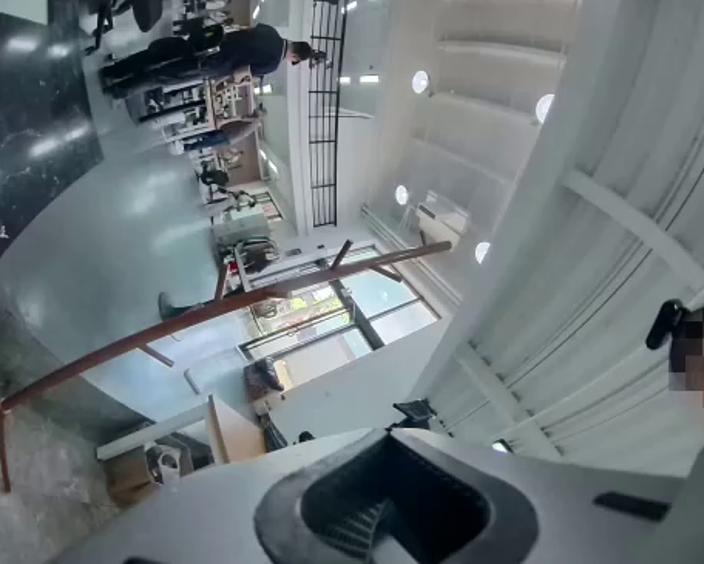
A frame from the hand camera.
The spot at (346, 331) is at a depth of 5335 millimetres.
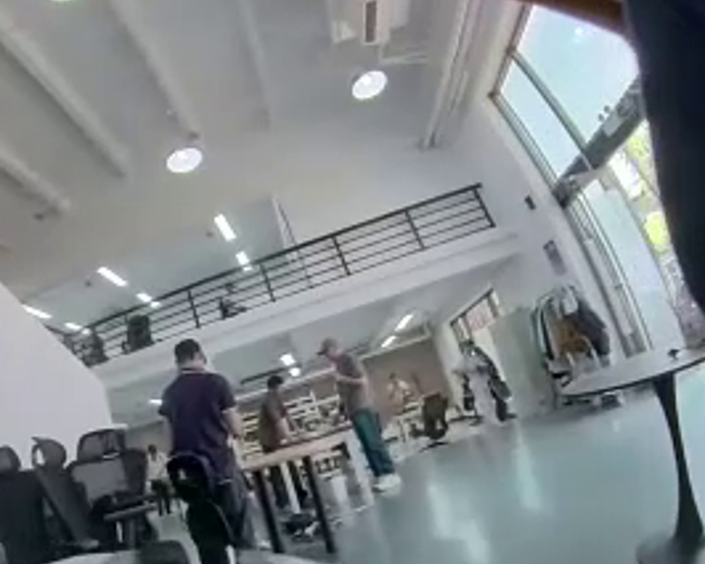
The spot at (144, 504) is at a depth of 1690 millimetres.
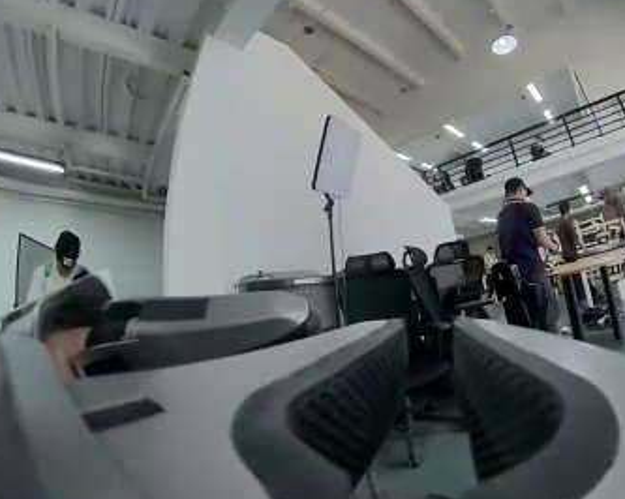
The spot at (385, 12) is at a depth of 4767 millimetres.
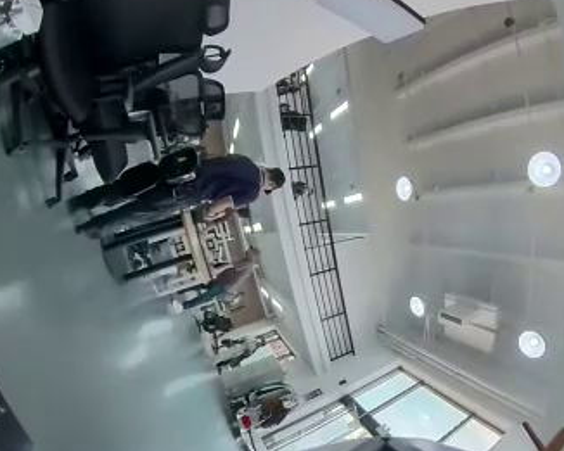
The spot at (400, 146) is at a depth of 6964 millimetres.
